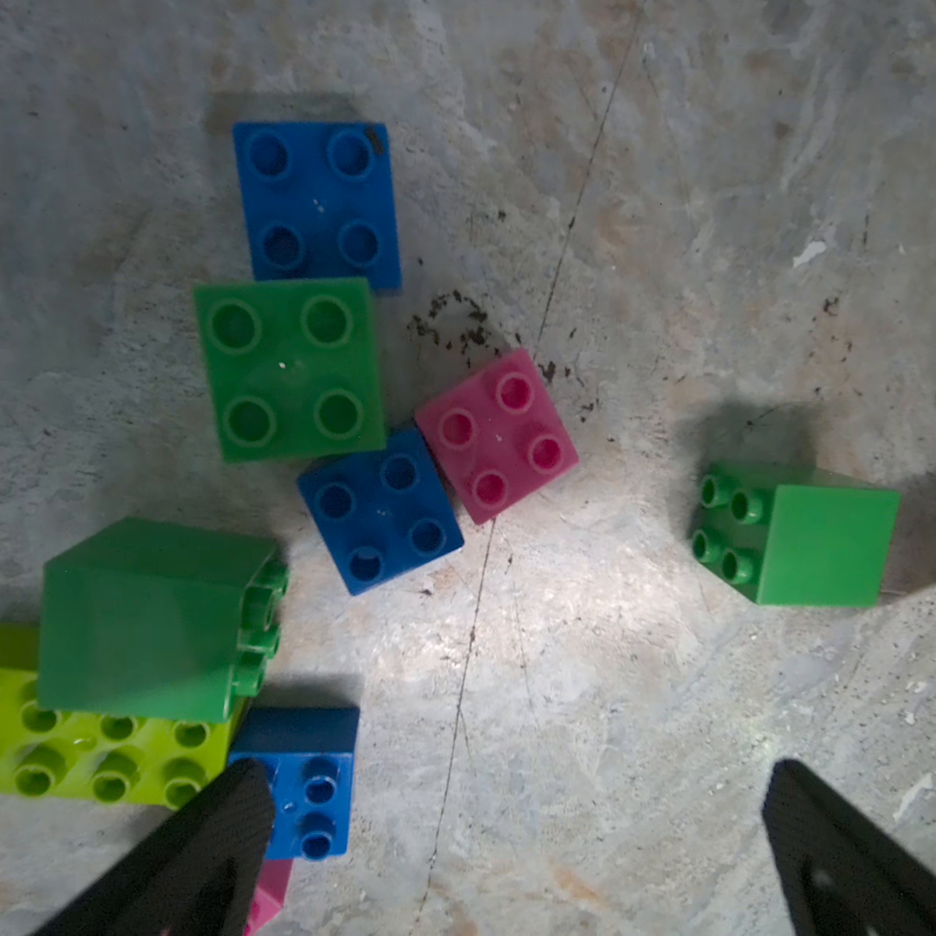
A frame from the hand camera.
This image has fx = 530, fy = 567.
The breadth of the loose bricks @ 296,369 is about 32 millimetres.
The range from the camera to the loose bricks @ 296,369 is 102 millimetres.
